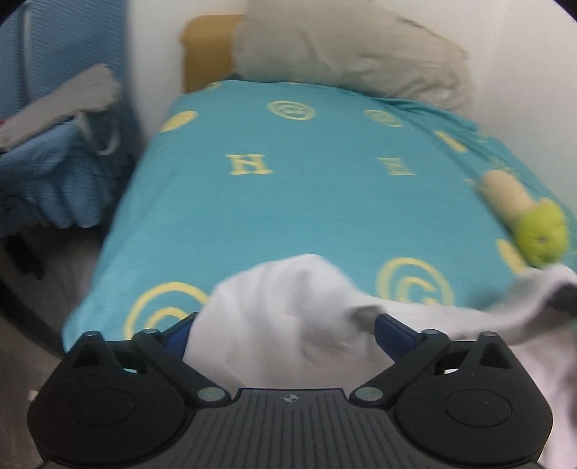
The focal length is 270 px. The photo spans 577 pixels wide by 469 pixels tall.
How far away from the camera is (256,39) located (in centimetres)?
44.1

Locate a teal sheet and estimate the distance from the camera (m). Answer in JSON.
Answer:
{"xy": [307, 173], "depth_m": 0.276}

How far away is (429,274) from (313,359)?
13.0cm

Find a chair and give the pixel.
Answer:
(61, 162)

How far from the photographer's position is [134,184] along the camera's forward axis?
24.7 centimetres

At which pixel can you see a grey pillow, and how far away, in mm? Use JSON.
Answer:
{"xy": [346, 50], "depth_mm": 456}

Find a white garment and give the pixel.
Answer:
[273, 318]

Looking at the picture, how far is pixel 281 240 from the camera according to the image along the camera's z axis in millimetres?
208

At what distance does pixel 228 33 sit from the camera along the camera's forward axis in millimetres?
455

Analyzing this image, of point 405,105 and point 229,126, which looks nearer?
point 229,126

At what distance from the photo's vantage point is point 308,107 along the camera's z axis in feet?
1.382

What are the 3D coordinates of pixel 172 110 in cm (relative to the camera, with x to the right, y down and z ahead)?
(-21.4, -25.6, 40.6)

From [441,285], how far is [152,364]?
0.695 ft

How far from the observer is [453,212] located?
0.275 m

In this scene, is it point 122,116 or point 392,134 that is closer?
point 392,134

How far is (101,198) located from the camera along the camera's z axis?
487mm

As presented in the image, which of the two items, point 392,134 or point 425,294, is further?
point 392,134

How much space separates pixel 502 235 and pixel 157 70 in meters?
0.887

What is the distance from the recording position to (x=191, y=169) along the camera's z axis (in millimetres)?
261

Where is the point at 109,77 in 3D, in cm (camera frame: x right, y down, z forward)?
(-47.4, -45.6, 46.9)

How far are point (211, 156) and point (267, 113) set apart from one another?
15.4 cm
